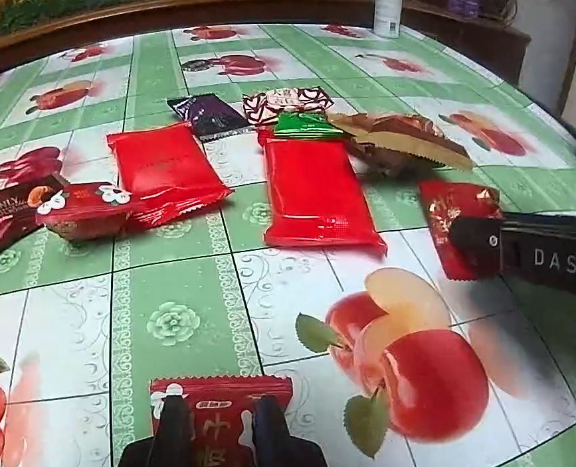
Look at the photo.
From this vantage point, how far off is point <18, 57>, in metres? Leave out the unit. 0.996
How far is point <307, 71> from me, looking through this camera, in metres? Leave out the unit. 0.441
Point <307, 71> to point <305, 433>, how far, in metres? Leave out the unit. 0.399
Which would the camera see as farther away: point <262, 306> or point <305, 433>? point <262, 306>
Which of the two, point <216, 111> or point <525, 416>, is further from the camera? point <216, 111>
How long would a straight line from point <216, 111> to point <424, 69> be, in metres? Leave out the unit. 0.338
